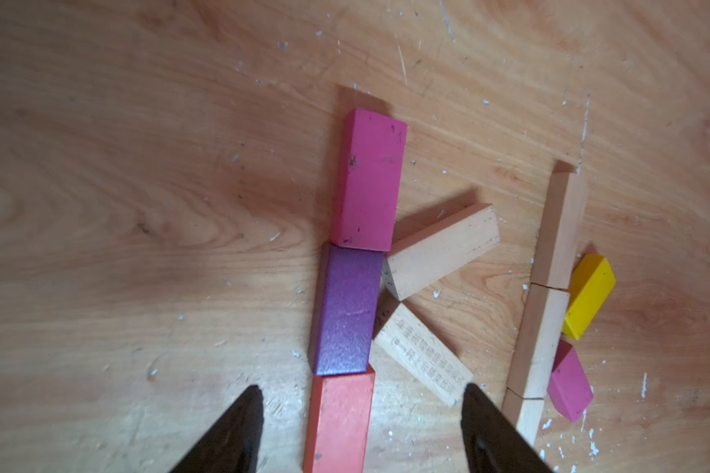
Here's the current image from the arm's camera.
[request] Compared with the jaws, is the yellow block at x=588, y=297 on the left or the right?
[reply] Right
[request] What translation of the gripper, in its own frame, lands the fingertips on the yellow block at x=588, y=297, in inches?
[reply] 6.8in to the right, 1.8in down, 4.4in forward
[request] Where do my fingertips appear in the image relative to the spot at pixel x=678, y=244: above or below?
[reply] Below
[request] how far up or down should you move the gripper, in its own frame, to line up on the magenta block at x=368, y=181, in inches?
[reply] 2.0in up
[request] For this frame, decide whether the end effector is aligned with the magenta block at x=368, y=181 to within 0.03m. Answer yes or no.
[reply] No
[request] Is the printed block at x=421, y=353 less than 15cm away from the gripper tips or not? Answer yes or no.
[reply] Yes
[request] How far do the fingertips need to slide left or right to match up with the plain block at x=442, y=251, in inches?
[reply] 1.8in to the right
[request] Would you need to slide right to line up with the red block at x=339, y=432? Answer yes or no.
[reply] No
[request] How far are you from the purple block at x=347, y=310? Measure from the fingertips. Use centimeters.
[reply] Approximately 4.7cm
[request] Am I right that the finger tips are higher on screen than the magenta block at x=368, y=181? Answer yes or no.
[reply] No
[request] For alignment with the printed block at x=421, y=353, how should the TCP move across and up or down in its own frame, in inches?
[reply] 1.3in to the right, 1.4in down
